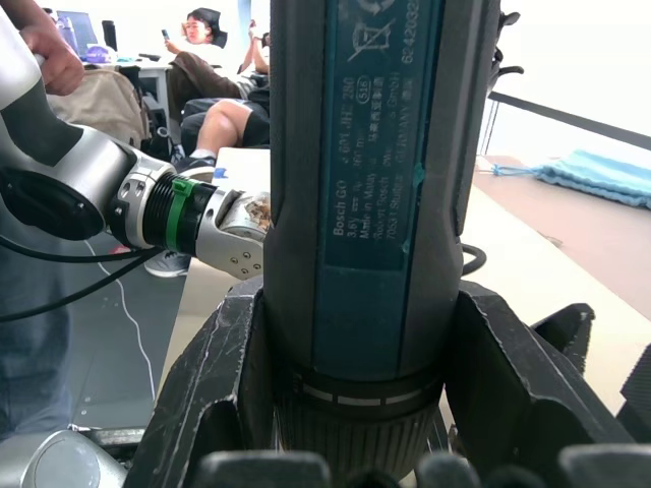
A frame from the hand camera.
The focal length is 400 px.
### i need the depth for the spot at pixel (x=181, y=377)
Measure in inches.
About 2.4 inches from the camera.

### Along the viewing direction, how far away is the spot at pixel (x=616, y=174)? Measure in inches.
About 27.7 inches.

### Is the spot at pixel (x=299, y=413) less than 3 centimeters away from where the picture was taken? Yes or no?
No

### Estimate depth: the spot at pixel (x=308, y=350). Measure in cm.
I'd estimate 7.1 centimeters.

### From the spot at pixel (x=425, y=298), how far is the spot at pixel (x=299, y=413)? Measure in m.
approx 0.035 meters

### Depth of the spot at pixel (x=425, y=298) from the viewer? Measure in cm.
Around 6.7 centimeters.

